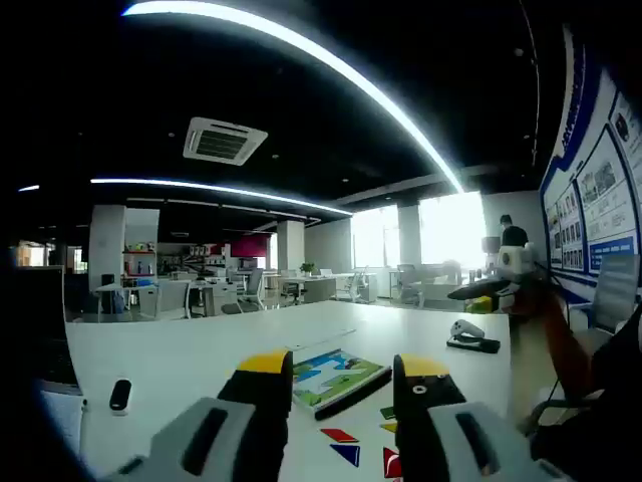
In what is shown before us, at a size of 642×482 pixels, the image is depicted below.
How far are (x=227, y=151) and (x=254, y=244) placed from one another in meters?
1.528

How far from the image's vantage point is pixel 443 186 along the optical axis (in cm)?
353.8

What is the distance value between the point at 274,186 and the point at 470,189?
3.798 metres

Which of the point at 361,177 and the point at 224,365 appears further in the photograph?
the point at 361,177

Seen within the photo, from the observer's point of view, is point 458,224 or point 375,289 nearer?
point 458,224

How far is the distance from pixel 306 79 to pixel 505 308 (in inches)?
85.95

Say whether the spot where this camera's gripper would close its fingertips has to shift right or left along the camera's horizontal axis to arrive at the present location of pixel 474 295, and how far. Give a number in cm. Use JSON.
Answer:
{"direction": "right", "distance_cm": 27.3}

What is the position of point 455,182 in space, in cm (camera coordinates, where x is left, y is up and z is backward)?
(-211.8, 132.3, -314.9)

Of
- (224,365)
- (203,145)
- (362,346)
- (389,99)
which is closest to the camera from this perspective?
(224,365)

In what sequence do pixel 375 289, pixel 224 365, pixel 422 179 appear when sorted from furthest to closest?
pixel 375 289 → pixel 422 179 → pixel 224 365

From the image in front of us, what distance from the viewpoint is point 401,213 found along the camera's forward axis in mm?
4405

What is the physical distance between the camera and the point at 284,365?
0.090 metres

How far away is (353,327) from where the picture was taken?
82.7 centimetres

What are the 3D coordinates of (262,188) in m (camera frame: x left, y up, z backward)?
(1.421, 1.320, -3.742)

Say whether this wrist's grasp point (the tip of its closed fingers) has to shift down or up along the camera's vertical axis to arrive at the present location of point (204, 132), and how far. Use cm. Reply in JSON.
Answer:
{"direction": "up", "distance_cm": 140.0}

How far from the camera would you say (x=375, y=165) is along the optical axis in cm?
321.1

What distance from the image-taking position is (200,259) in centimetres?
492.1

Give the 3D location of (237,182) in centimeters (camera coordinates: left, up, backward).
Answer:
(177.9, 134.2, -333.5)

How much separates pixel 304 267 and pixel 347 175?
2380 mm

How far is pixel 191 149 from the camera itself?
1868mm

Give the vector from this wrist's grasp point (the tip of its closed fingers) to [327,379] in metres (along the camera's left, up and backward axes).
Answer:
(0.015, -0.201, -0.261)

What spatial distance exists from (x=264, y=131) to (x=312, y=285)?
10.812ft

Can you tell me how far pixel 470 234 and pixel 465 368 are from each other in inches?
151.41

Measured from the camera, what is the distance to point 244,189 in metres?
3.567

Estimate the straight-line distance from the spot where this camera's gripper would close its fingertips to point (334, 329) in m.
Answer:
0.717

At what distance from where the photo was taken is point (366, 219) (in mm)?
5011

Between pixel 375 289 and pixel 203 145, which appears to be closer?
pixel 203 145
